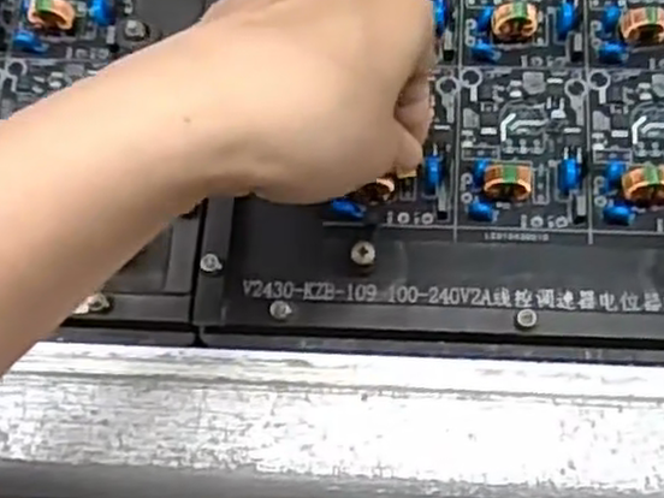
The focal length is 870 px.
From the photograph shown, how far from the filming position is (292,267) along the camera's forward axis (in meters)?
0.305

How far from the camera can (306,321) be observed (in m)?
0.287

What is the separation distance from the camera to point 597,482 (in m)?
0.255

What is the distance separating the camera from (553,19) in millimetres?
321

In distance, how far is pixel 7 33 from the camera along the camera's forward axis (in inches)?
13.53

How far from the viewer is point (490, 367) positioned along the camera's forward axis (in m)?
0.276

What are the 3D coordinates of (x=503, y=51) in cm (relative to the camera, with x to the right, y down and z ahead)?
(6.4, -7.4, 32.1)

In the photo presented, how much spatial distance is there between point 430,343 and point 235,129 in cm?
12.5

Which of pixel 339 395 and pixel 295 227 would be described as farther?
pixel 295 227

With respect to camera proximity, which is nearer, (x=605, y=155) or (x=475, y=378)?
(x=475, y=378)

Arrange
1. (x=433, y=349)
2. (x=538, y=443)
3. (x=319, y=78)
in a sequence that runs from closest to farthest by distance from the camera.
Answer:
(x=319, y=78) < (x=538, y=443) < (x=433, y=349)

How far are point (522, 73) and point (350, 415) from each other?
0.141 meters

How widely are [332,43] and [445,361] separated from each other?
0.377 feet

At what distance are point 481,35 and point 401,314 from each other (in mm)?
114

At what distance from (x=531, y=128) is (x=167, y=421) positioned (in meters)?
0.161

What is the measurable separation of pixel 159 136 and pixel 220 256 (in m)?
0.115

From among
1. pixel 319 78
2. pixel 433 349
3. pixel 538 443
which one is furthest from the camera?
pixel 433 349

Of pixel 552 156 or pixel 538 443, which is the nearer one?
pixel 538 443

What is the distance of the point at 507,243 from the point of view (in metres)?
0.297

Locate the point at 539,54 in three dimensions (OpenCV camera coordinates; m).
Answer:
(0.077, -0.072, 0.319)

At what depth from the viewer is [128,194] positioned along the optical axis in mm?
185

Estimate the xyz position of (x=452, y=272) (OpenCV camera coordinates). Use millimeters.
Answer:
(42, 8, 296)

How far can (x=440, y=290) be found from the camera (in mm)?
294
